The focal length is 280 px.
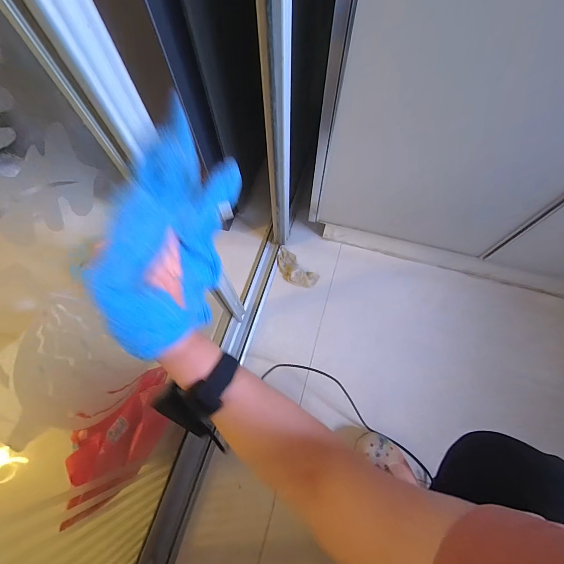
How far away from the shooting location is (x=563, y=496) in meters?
0.242

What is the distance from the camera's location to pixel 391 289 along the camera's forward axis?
760 mm

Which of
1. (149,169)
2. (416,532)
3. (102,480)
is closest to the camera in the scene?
(416,532)

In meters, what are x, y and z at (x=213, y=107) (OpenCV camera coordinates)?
(-0.133, -0.339, 0.543)

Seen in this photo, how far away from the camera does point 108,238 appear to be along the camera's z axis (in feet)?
0.773

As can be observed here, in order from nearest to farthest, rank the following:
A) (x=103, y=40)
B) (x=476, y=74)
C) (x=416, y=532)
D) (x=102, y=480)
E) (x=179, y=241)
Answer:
(x=103, y=40) < (x=416, y=532) < (x=179, y=241) < (x=102, y=480) < (x=476, y=74)

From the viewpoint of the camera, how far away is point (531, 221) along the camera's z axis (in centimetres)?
53.4

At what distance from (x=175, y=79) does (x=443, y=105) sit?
27.35 inches

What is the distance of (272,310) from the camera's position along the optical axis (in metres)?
0.736

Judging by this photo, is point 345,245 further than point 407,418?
Yes

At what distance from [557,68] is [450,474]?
2.337 feet

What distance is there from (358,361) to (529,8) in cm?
80.8

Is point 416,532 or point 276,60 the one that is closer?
point 416,532

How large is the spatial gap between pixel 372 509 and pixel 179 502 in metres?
0.542

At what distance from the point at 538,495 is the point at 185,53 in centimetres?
67.3

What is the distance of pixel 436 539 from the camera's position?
0.607 ft

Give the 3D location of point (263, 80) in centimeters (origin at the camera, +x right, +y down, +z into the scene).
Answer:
(-2.6, -27.7, 38.6)

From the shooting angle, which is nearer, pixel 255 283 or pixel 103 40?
pixel 103 40

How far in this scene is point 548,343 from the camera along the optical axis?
2.276 ft

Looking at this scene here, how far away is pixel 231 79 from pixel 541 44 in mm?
608

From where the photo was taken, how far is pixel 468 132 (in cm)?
69.2

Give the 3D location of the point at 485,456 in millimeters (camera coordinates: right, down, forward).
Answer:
(206, 177, 284)

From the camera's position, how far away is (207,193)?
309mm
